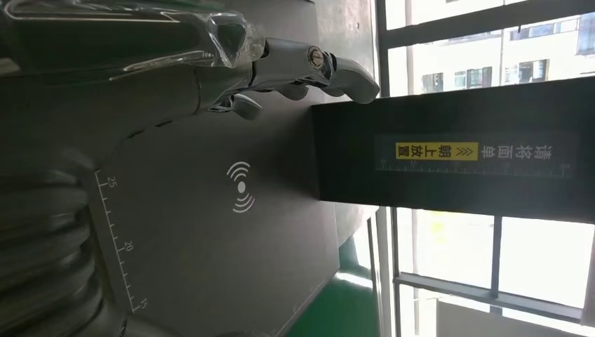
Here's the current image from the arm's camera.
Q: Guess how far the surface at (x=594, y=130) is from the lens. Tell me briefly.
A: I'd say 10.9in.
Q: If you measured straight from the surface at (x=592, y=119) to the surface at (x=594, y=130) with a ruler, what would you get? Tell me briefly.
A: The distance is about 0.4in.
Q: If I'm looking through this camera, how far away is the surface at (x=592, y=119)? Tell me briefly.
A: Maybe 10.8in.
